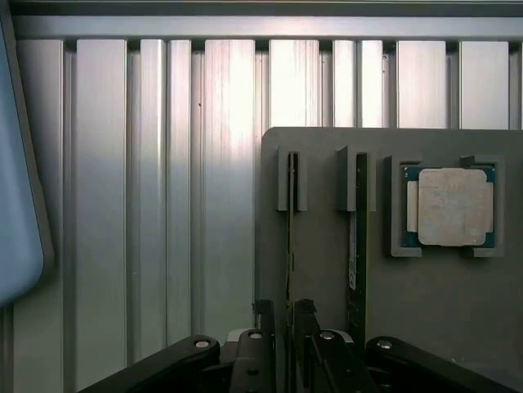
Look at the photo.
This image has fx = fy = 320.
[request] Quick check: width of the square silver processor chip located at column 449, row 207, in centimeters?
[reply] 4.3 centimeters
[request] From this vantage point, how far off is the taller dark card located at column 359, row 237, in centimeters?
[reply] 17.1 centimeters
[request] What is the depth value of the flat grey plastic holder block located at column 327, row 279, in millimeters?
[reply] 191 millimeters
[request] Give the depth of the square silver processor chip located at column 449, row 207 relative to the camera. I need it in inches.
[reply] 7.0 inches
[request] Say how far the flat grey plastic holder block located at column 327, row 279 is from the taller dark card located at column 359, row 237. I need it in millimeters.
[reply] 36 millimeters
